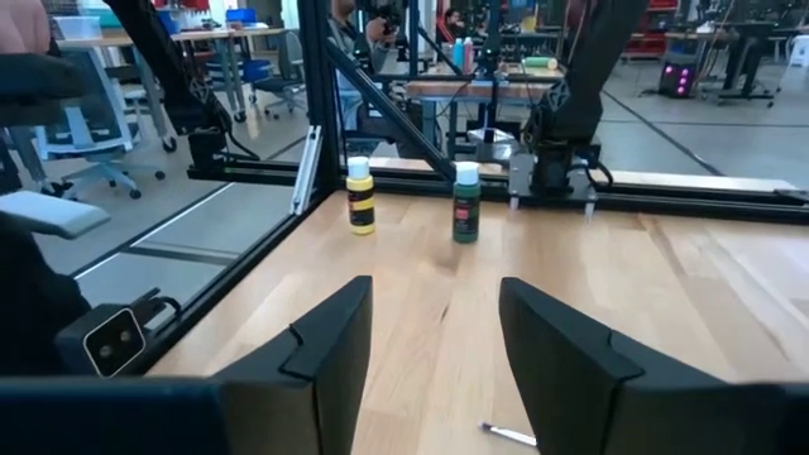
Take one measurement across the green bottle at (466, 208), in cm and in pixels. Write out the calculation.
Real size ≈ 10.2 cm
Opposite edges: (465, 243), (468, 162)
Size in the image = √((468 - 465)² + (243 - 162)²) = 81 px
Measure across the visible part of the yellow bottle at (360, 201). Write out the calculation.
Real size ≈ 10.3 cm
Opposite edges: (357, 156), (363, 235)
Size in the image = √((363 - 357)² + (235 - 156)²) = 79 px
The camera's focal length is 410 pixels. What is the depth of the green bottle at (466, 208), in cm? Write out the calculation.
Depth = focal length × real size / size in the image = 410 × 10.2 / 81 = 51.6 cm
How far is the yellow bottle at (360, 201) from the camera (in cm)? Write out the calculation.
Depth = focal length × real size / size in the image = 410 × 10.3 / 79 = 53.5 cm
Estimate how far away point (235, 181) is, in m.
0.748
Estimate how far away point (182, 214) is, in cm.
259.4
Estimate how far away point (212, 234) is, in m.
2.344
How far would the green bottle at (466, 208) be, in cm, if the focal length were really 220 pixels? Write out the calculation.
Depth = focal length × real size / size in the image = 220 × 10.2 / 81 = 27.7 cm
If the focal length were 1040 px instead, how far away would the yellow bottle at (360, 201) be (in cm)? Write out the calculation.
Depth = focal length × real size / size in the image = 1040 × 10.3 / 79 = 135.6 cm
